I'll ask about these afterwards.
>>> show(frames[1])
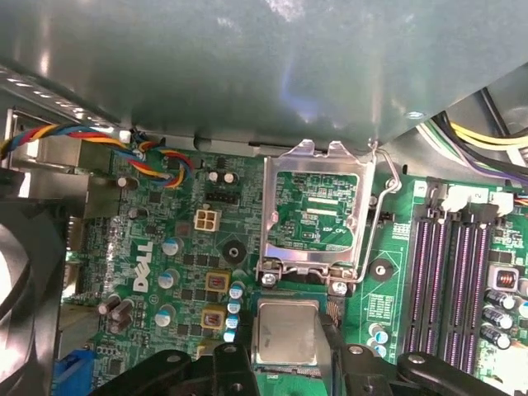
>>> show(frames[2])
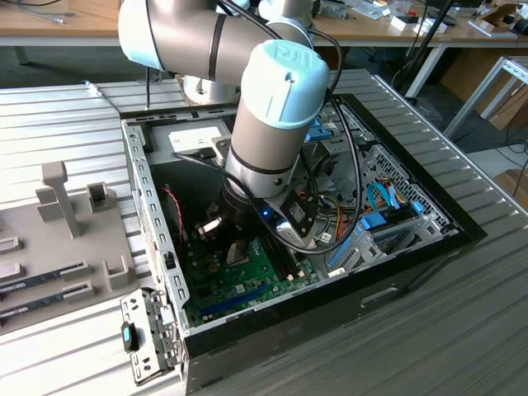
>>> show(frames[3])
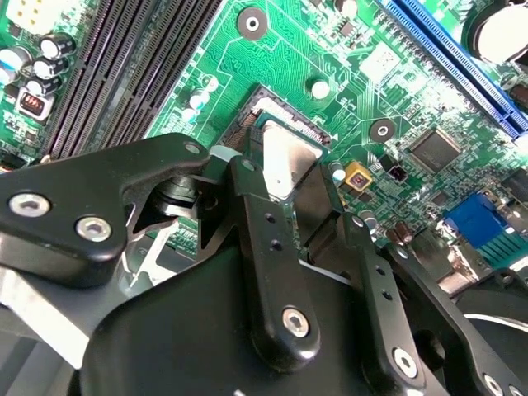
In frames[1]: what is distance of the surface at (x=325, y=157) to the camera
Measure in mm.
137
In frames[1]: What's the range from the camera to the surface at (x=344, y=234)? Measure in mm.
165
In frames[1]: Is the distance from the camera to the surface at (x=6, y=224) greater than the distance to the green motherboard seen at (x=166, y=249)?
No
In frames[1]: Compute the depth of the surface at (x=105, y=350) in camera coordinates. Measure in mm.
168
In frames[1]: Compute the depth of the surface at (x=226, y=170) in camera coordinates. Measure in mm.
167
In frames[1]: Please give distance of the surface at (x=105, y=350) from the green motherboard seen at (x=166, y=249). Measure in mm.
64
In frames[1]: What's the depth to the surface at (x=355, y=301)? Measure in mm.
165
